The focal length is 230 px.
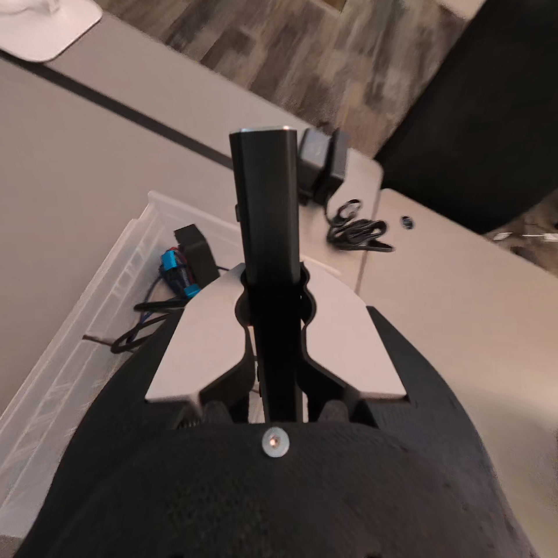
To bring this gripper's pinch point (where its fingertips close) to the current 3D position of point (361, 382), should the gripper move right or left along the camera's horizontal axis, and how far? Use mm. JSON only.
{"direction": "right", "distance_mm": 24}

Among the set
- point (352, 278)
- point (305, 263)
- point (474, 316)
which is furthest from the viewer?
point (474, 316)

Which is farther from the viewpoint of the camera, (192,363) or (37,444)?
(37,444)

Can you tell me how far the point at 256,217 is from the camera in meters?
0.09

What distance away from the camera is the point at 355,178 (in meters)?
0.45

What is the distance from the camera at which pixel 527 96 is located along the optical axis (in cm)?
45.1

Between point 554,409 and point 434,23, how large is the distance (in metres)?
3.48

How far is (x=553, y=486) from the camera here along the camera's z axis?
0.41 meters

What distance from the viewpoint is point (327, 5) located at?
1886 millimetres

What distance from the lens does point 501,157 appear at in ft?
1.76

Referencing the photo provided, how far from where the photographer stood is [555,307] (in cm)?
53.4

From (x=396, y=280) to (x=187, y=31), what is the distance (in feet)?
6.34

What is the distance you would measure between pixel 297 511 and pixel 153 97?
0.52 m

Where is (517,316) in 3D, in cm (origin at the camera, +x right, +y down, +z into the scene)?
(50.1, 7.9, 49.1)

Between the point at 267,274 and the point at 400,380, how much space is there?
2.41 inches

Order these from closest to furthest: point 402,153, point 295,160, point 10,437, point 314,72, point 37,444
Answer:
point 295,160, point 10,437, point 37,444, point 402,153, point 314,72

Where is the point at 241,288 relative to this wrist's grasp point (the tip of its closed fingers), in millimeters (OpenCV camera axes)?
(-16, 11, -41)

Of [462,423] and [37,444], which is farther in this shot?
[37,444]

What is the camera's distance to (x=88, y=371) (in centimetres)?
22.9

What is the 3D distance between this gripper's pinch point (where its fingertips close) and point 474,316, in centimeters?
50.0

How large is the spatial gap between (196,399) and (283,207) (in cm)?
7.0

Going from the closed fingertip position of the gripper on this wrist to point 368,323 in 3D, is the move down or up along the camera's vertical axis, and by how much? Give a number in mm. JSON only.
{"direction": "down", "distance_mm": 24}

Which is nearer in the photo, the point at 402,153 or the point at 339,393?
the point at 339,393

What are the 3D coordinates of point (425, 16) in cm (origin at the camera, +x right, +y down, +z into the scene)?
(143.7, -258.2, 229.9)

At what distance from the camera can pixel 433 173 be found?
581 mm

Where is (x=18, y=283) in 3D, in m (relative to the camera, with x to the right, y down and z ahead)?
(-0.292, 0.005, 0.263)
